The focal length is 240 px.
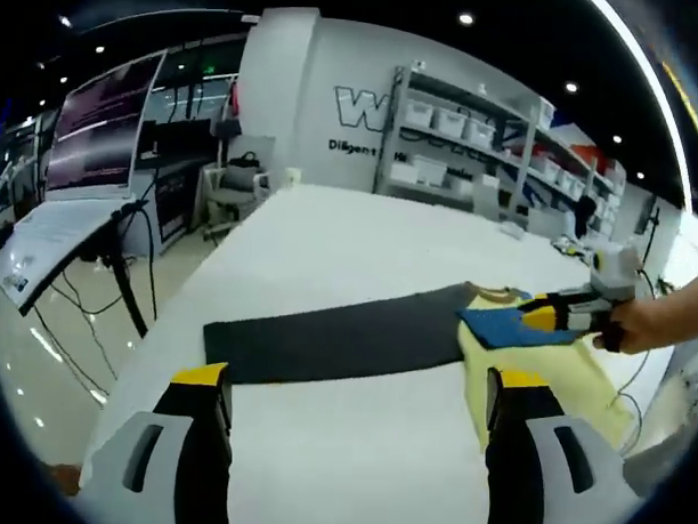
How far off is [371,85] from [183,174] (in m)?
2.127

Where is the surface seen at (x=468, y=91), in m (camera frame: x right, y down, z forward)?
(1.137, -1.648, 1.698)

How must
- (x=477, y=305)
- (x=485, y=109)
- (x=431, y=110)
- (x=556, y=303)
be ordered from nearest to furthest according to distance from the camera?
(x=556, y=303)
(x=477, y=305)
(x=431, y=110)
(x=485, y=109)

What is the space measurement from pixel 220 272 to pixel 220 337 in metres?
0.149

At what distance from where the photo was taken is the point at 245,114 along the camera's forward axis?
1989 mm

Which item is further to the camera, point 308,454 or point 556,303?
point 556,303

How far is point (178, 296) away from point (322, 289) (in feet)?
0.730

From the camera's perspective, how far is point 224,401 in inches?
3.04

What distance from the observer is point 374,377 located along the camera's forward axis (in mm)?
239

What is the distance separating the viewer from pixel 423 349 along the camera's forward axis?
0.928 ft

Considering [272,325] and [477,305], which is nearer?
[272,325]

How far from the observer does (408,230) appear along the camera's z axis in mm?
697

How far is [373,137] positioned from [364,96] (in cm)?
50.1

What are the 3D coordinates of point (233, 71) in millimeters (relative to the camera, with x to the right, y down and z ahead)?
(-1596, -2564, 2223)

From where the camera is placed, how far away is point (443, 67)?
202.2 centimetres

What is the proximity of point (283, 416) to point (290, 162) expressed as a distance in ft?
8.363

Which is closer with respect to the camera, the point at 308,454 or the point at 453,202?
the point at 308,454

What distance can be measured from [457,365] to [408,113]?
7.219 ft

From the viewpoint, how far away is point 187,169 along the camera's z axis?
1718mm

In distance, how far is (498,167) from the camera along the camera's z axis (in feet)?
8.320

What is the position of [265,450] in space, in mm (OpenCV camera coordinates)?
(-71, 155, 146)

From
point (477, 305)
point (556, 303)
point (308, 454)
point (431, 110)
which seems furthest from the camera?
point (431, 110)

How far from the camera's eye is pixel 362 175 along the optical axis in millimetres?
2623
